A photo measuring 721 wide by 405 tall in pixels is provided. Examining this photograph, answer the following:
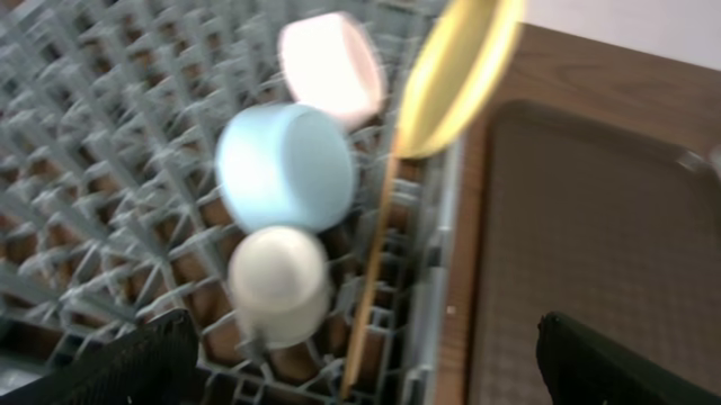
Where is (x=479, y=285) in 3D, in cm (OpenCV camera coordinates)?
(11.2, 8.0, 35.3)

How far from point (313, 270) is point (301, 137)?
0.327 feet

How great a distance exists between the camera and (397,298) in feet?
1.056

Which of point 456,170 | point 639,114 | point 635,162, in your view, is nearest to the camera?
point 456,170

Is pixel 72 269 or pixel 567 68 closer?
pixel 72 269

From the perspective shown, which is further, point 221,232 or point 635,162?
point 635,162

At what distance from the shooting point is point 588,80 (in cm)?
53.6

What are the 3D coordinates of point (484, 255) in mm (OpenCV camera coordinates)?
(123, 54, 370)

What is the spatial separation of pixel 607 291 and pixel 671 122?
0.317m

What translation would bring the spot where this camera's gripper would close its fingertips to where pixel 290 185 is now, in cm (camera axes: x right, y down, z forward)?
(-5.0, -4.6, 15.9)

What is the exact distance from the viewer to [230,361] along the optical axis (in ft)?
0.953

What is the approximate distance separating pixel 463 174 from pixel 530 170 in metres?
0.085

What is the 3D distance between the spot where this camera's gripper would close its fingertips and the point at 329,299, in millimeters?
227

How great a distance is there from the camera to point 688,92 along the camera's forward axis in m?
0.558

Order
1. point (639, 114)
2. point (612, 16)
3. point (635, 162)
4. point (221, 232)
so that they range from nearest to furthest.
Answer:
point (221, 232)
point (635, 162)
point (639, 114)
point (612, 16)

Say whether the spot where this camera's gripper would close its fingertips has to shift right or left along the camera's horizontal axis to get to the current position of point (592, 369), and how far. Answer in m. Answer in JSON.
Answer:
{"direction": "right", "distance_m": 0.047}

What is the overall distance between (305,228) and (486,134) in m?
0.286

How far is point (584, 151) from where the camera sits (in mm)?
461

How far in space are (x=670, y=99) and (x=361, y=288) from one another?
564mm

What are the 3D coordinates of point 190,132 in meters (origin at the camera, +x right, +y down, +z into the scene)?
(-0.175, -0.072, 0.371)

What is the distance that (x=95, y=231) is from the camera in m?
0.293

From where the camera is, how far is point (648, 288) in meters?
0.379

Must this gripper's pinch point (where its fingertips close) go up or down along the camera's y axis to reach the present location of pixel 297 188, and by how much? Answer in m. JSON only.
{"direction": "up", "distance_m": 0.044}

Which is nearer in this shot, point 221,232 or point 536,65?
point 221,232

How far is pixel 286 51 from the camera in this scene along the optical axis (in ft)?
1.031

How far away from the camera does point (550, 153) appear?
45.1 centimetres

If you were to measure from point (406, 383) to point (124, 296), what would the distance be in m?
0.237
